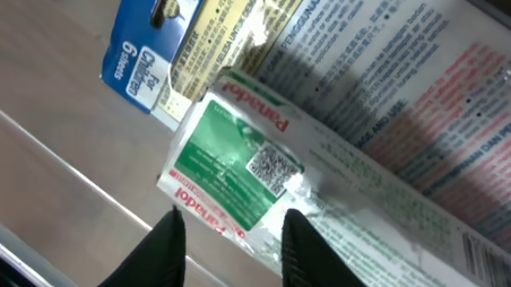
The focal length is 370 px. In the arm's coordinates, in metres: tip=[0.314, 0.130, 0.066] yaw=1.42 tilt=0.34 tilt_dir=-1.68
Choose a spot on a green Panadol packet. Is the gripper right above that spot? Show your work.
Green Panadol packet: pixel (231, 168)
Spot straight below the gripper: (254, 193)
Gap right in the image: about -0.007 m
Gap up in the image: about 0.006 m
Image right, in the arm's axes = (cos(yaw), sin(yaw)) = (cos(1.42), sin(1.42)) = (0.150, 0.989)
Image up, in the arm's axes = (-sin(yaw), cos(yaw)) = (-0.989, 0.150)
Move = gap right * image right + gap up * image up = -0.007 * (0.150, 0.989) + 0.006 * (-0.989, 0.150) = (-0.007, -0.006) m
Goal = tip + move = (0.314, 0.130) + (-0.007, -0.006) = (0.307, 0.124) m
Length of the move = sqrt((-0.007)^2 + (-0.006)^2) = 0.009 m
Lined up (within 0.02 m)? 0.009 < 0.02, so yes
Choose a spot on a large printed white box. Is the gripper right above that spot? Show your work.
Large printed white box: pixel (440, 129)
Spot straight below the gripper: (254, 193)
Gap right in the image: about 0.051 m
Gap up in the image: about 0.019 m
Image right, in the arm's axes = (cos(yaw), sin(yaw)) = (cos(1.42), sin(1.42)) = (0.150, 0.989)
Image up, in the arm's axes = (-sin(yaw), cos(yaw)) = (-0.989, 0.150)
Move = gap right * image right + gap up * image up = 0.051 * (0.150, 0.989) + 0.019 * (-0.989, 0.150) = (-0.011, 0.053) m
Goal = tip + move = (0.314, 0.130) + (-0.011, 0.053) = (0.303, 0.183) m
Length of the move = sqrt((-0.011)^2 + 0.053^2) = 0.054 m
Lined up (within 0.02 m)? 0.054 >= 0.02, so no
